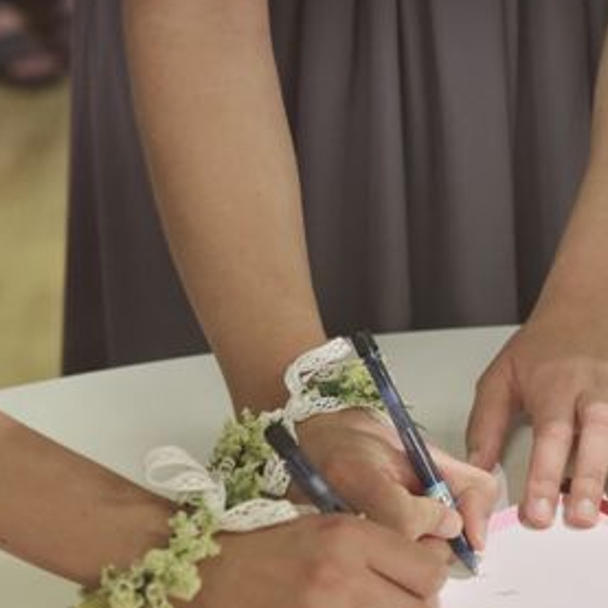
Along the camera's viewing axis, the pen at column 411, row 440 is 138 cm out.
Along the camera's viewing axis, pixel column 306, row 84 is 170 cm out.
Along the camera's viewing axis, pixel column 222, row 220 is 150 cm out.
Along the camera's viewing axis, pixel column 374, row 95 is 169 cm out.
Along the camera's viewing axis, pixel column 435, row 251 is 176 cm out.
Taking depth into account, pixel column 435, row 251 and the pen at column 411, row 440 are 39 cm apart.
